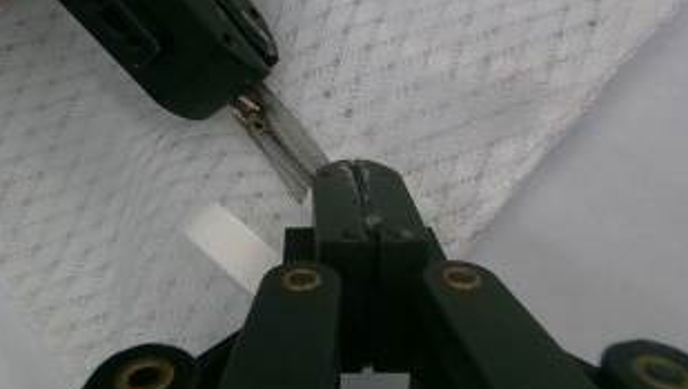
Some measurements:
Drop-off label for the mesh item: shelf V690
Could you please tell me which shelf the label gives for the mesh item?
The label gives shelf V690 for the mesh item.
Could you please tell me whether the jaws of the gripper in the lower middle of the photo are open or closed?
The jaws are closed, or very nearly so, with their tips together.
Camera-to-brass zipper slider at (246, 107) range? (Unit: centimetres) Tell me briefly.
Maybe 12.3 centimetres.
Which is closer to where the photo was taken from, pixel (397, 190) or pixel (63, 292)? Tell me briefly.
Pixel (397, 190), it seems.
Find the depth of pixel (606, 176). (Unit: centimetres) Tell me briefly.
Close to 10.9 centimetres.
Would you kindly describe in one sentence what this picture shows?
Two dark grippers are positioned at a zipper on a white mesh fabric item, with a white ribbed strip nearby, all on a pale surface.
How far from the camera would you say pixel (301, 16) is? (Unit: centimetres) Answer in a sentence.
I'd say 13.0 centimetres.
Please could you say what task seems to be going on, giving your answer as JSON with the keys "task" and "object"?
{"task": "opening or closing a zipper", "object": "white mesh fabric item"}
